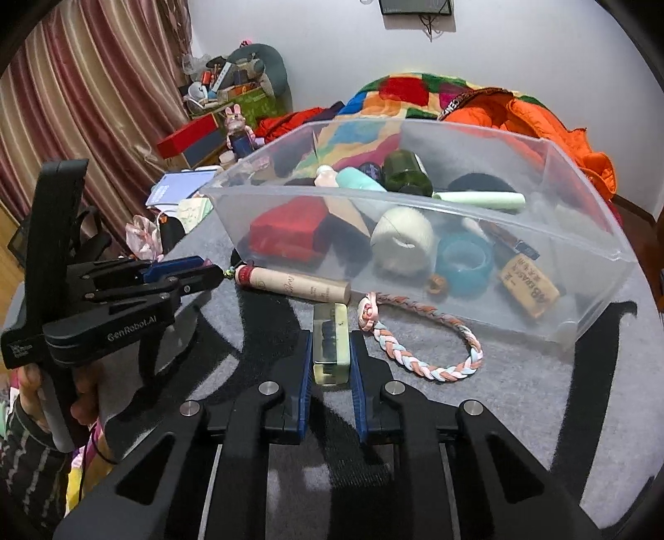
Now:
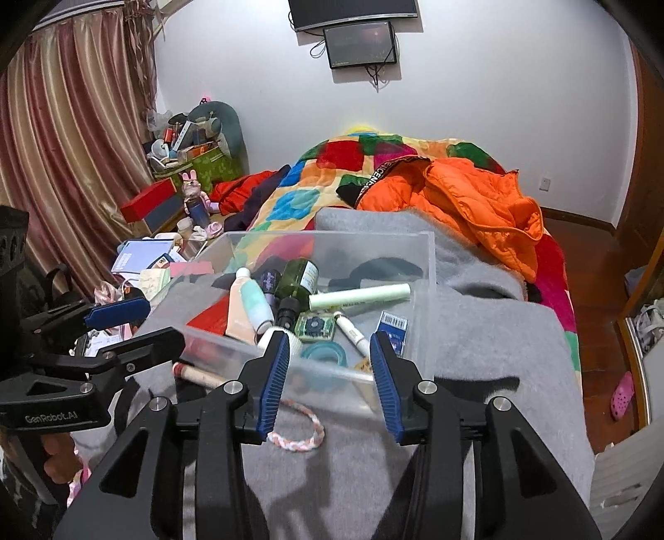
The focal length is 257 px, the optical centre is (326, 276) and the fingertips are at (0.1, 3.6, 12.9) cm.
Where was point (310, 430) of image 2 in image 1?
[459, 350]
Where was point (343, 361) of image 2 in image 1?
[489, 262]
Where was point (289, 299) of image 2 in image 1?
[408, 186]
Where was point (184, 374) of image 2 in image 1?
[255, 278]
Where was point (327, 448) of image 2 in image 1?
[485, 374]
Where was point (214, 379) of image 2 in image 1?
[309, 280]
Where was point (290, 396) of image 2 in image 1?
[425, 302]
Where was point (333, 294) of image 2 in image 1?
[449, 194]
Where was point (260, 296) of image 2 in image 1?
[370, 180]
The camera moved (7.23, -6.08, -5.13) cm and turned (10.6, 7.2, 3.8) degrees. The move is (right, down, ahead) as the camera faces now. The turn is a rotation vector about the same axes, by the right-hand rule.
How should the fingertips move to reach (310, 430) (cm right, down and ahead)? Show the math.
Same point in image 1: (459, 350)
Lens distortion: too large to triangulate
Estimated depth ≈ 17.2 cm
Right of the camera ≈ -1.2 cm
Down from the camera ≈ 11.9 cm
From the fingertips = (right, down, depth) − fingertips = (-1.2, 11.9, 17.2) − (0.1, 3.6, 12.9) = (-1.3, 8.3, 4.3) cm
Would the fingertips close on that exact spot? no
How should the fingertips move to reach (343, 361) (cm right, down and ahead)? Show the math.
Same point in image 1: (489, 262)
Lens distortion: too large to triangulate
Estimated depth ≈ 20.2 cm
Right of the camera ≈ 1.4 cm
Down from the camera ≈ 7.0 cm
From the fingertips = (right, down, depth) − fingertips = (1.4, 7.0, 20.2) − (0.1, 3.6, 12.9) = (1.3, 3.4, 7.3) cm
Would the fingertips close on that exact spot? no
